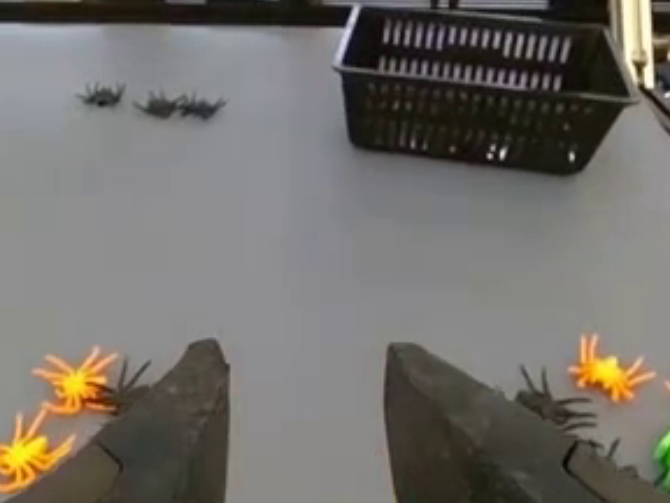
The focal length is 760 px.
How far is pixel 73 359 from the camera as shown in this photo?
0.945 feet

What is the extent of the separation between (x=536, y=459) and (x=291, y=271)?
28.1 centimetres

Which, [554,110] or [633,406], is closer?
[633,406]

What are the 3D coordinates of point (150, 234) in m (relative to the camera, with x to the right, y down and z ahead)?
(-0.091, -0.009, 0.361)

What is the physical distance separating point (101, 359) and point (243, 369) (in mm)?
57

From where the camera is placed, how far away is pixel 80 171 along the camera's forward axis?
15.80 inches

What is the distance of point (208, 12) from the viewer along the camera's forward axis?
1.950 feet

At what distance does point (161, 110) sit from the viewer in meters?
0.467

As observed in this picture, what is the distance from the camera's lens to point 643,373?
0.319m

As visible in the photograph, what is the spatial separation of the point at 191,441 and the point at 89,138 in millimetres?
392

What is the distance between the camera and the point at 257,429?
10.69 inches

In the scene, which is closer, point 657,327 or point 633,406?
point 633,406

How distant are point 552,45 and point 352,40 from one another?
0.129 meters

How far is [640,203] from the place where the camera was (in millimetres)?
429

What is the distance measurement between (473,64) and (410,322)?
0.779ft

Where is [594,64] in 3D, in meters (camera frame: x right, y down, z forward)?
(0.154, -0.114, 0.486)

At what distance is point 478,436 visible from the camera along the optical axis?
7.7 centimetres

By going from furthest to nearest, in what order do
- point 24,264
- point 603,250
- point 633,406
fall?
1. point 603,250
2. point 24,264
3. point 633,406

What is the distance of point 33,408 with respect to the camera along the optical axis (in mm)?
266

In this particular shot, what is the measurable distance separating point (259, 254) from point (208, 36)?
0.282m

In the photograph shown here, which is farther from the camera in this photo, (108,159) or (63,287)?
(108,159)

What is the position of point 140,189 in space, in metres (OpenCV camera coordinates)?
(-0.105, -0.033, 0.394)

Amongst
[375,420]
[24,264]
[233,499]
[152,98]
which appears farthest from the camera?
[152,98]
